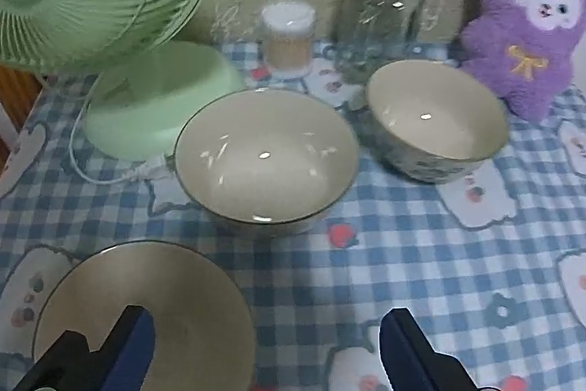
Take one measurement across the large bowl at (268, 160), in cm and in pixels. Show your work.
Actual size ≈ 11.8 cm
Edges: (210, 213), (321, 102)
Size in the image = sqrt((321 - 210)^2 + (213 - 102)^2) = 157 px
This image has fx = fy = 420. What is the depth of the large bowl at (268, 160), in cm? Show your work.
Distance = focal length * actual size / size in the image = 420 * 11.8 / 157 = 31.6 cm
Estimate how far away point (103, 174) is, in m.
0.36
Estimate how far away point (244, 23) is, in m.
0.45
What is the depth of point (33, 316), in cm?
28.0
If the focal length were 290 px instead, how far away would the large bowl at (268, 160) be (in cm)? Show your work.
Distance = focal length * actual size / size in the image = 290 * 11.8 / 157 = 21.8 cm
